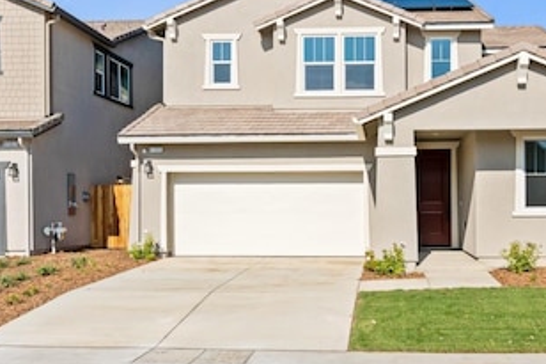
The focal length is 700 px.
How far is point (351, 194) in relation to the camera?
17770 millimetres

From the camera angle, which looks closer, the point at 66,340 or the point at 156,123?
the point at 66,340

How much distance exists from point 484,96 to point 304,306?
242 inches

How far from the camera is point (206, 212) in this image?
18.3m

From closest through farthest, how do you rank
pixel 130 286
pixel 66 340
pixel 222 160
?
pixel 66 340
pixel 130 286
pixel 222 160

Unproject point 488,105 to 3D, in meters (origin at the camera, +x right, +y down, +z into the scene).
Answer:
(4.46, -1.59, 14.14)

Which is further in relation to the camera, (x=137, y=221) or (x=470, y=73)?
(x=137, y=221)

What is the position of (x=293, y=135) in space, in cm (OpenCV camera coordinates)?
(52, -111, 1708)

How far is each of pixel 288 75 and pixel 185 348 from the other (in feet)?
36.3

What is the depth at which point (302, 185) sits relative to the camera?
1796 cm

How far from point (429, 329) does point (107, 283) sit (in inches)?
275

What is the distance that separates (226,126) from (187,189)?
197cm

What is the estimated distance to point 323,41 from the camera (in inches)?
743

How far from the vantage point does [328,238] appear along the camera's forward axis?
1783 centimetres

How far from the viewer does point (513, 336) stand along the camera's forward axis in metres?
8.95

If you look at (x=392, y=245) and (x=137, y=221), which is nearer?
(x=392, y=245)

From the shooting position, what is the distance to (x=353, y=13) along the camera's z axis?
61.3ft

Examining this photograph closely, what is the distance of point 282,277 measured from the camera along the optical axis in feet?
46.4

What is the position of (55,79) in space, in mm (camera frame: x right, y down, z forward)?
(-6027, -2862, 20749)

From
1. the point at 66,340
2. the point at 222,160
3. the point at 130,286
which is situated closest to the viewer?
the point at 66,340

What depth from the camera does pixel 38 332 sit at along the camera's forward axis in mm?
10288

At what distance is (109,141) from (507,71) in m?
14.5

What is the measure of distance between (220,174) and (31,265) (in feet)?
16.1
